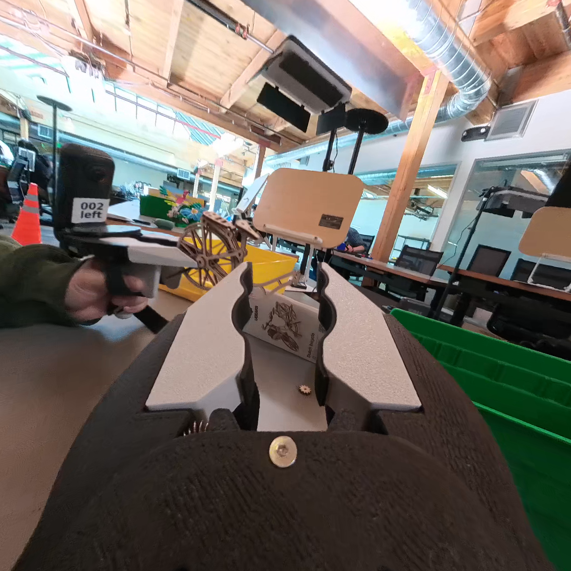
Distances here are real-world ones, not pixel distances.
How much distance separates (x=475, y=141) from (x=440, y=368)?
184.59 inches

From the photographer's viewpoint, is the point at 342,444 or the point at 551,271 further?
the point at 551,271

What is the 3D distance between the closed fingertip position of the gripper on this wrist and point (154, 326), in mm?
256

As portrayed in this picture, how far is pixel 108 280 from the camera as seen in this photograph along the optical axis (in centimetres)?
25.5

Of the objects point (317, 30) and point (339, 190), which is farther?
point (317, 30)

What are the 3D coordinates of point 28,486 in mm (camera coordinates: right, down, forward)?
(-146, 114, 136)

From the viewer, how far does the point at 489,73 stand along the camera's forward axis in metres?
2.350

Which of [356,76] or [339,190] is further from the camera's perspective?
[356,76]

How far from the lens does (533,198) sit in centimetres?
127.3

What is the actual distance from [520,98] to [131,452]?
477.0 centimetres

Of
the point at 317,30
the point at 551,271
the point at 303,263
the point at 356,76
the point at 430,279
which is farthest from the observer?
the point at 356,76

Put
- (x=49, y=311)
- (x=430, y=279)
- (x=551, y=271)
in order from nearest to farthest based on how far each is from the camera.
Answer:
(x=49, y=311) < (x=430, y=279) < (x=551, y=271)

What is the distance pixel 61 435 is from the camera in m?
0.166

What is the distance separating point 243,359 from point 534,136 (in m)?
4.503

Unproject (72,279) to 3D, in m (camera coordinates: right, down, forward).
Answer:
(-0.238, -0.006, 0.268)

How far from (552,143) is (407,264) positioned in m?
2.235

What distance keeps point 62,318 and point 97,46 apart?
6061 mm

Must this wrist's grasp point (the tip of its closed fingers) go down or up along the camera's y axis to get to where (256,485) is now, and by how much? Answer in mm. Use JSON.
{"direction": "down", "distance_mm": 51}

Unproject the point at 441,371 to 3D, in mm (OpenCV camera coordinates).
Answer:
(46, 26, 71)

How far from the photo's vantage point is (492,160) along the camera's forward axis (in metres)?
3.247

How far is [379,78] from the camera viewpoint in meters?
2.467

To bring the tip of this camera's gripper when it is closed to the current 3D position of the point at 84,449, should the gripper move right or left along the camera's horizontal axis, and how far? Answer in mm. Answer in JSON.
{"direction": "left", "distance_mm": 45}

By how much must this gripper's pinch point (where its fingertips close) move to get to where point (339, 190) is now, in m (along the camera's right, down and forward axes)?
(0.166, -0.277, 0.580)

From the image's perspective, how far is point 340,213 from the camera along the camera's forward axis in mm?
719

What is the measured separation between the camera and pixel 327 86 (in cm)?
79.5

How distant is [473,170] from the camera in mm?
3412

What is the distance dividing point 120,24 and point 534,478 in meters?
6.290
